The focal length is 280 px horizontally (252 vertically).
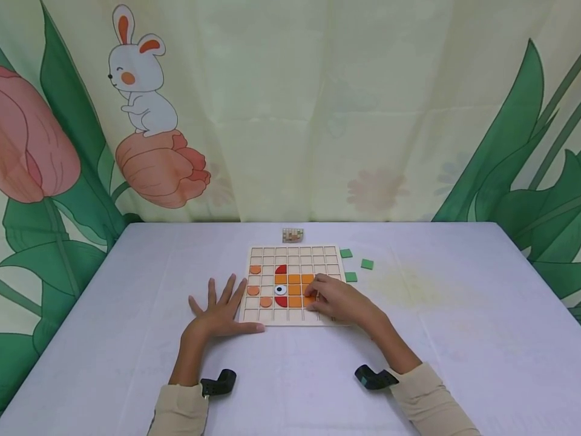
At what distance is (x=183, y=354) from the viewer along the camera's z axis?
44.3 centimetres

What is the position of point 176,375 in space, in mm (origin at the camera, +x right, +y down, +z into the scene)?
(-175, 265, 423)

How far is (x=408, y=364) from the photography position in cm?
42.6

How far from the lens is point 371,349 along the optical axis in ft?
1.68

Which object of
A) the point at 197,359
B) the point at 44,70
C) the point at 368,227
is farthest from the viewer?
the point at 368,227

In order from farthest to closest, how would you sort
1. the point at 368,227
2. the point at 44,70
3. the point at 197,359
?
the point at 368,227 > the point at 44,70 > the point at 197,359

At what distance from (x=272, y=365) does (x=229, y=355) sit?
80mm

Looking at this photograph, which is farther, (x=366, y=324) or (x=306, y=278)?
(x=306, y=278)

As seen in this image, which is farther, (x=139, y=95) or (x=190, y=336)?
(x=139, y=95)

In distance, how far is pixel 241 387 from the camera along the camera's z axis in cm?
47.3

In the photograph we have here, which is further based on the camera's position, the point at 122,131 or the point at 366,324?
the point at 122,131

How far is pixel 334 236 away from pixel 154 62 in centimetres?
56.7

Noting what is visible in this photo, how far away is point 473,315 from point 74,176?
2.896 feet

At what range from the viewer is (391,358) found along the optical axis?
1.448 feet

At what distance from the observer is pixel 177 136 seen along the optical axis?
0.63m

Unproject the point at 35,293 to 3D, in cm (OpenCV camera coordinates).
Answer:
(-48.3, 15.9, 51.2)

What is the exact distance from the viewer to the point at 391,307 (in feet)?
1.91

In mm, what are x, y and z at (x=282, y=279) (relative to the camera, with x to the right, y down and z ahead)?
(-19, 150, 628)

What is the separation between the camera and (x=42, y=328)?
1.694 feet

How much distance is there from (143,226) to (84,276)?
0.21 meters

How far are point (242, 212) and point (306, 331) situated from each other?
0.37 metres

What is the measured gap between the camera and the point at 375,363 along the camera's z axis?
49.2 centimetres

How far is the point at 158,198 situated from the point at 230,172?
9.09 inches
